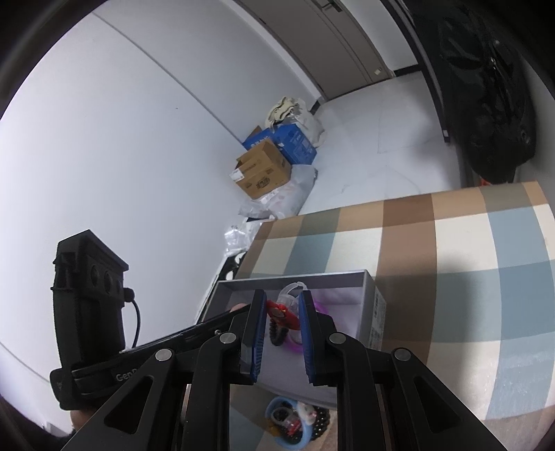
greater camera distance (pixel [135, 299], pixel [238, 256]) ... pixel [238, 256]
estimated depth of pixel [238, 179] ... 111.2 centimeters
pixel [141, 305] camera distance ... 80.1 centimeters
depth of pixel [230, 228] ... 113.8 centimeters
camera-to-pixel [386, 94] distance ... 133.1 centimeters
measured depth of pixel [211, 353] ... 6.6 centimeters
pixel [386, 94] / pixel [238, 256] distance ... 171.9 centimeters
